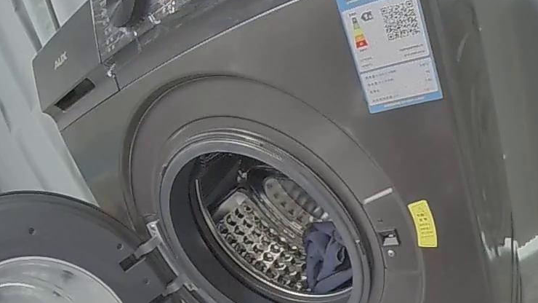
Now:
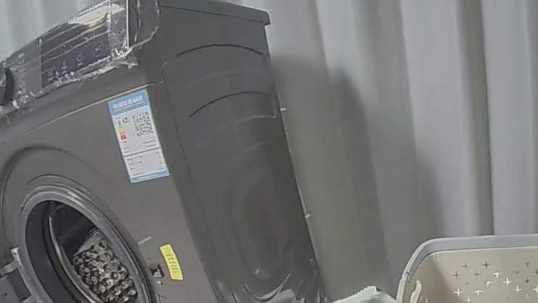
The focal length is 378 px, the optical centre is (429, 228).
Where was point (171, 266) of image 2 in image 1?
[422, 227]
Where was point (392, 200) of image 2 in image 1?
out of view
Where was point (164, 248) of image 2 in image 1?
[415, 204]
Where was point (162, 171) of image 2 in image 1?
[431, 92]
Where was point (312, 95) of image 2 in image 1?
[491, 16]
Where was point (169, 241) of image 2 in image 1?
[425, 194]
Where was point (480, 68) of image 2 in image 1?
out of view
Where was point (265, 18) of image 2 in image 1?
out of view
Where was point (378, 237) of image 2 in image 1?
out of view
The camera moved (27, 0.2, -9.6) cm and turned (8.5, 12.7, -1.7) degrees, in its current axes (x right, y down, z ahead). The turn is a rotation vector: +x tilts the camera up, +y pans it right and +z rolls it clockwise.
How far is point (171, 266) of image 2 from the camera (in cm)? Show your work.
Same point in image 1: (422, 227)
Lens distortion: too large to triangulate
Depth by eye ≈ 46.8 cm
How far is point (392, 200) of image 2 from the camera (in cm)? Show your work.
Same point in image 1: out of view, so can't triangulate
Depth by eye ≈ 102.9 cm
